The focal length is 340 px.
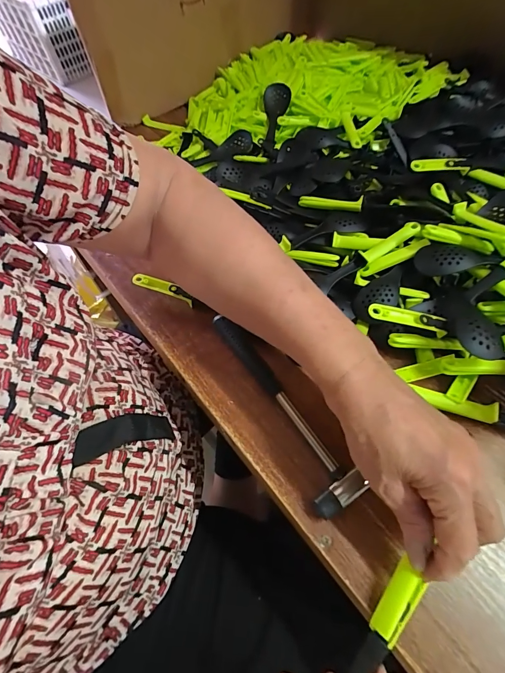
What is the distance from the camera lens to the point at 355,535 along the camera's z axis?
0.865 ft

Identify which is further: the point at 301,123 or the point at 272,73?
the point at 272,73

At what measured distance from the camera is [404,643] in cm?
22.9

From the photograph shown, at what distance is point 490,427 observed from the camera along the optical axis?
300 mm

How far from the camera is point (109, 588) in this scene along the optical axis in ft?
0.91

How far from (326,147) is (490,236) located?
0.822 feet

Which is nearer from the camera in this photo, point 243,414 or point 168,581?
point 243,414

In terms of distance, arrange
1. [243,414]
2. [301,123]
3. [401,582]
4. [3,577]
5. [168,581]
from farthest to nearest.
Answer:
[301,123] > [168,581] > [243,414] > [401,582] > [3,577]

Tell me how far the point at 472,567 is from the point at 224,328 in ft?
0.91

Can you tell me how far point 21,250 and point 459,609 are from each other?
37.2cm

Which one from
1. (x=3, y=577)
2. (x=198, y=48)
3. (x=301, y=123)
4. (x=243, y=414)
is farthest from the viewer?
(x=198, y=48)

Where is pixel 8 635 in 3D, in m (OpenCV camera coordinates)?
(-0.130, 0.159, 0.185)

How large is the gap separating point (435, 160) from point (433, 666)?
45.9 cm

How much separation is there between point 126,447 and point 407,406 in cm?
21.6

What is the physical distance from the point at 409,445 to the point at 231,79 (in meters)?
0.65

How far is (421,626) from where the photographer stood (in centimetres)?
23.4

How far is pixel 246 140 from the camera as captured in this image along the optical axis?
18.64 inches

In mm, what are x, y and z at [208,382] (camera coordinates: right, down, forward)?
(-42, 44, 329)

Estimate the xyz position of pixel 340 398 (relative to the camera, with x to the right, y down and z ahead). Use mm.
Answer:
(59, 41, 224)

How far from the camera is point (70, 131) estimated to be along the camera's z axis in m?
0.20

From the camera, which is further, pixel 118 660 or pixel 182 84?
pixel 182 84

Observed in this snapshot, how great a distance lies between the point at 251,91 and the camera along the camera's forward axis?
1.781 ft

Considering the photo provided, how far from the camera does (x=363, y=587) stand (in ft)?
0.81
